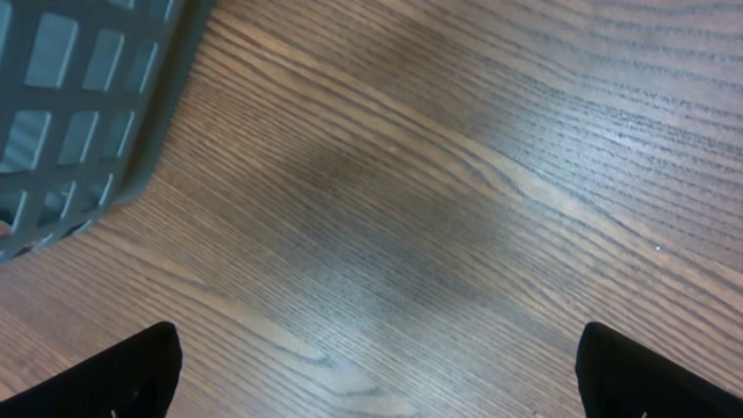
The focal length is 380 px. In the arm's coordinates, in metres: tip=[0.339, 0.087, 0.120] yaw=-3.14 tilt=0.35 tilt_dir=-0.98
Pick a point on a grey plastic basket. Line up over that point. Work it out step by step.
Grey plastic basket: at (96, 53)
Spot straight below the gripper: (416, 232)
Error right in the image: about -0.133 m
Error up in the image: about 0.088 m
Image right, in the arm's axes = (cos(yaw), sin(yaw)) = (cos(-3.14), sin(-3.14)) = (-1.000, -0.002)
Image up, in the arm's axes = (-sin(yaw), cos(yaw)) = (0.002, -1.000)
Move = error right * image right + error up * image up = -0.133 * (-1.000, -0.002) + 0.088 * (0.002, -1.000) = (0.133, -0.088) m
Goal = tip + move = (0.339, 0.087) + (0.133, -0.088) = (0.472, -0.001) m
Length of the move = sqrt(0.133^2 + (-0.088)^2) = 0.159 m
Already lined up (within 0.02 m)? 0.159 >= 0.02, so no
